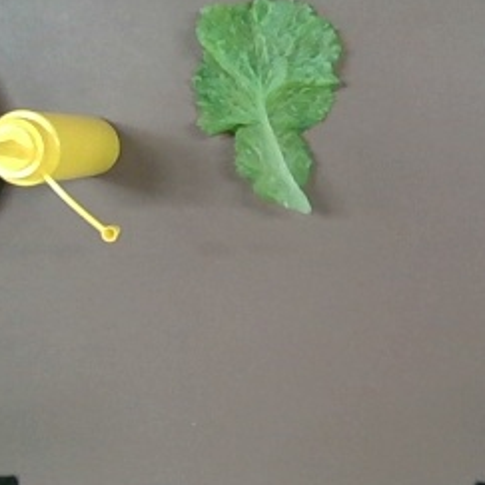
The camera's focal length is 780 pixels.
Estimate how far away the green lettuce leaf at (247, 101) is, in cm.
61.6
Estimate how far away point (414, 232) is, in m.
0.620
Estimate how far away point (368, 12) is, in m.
0.604
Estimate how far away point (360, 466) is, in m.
0.643
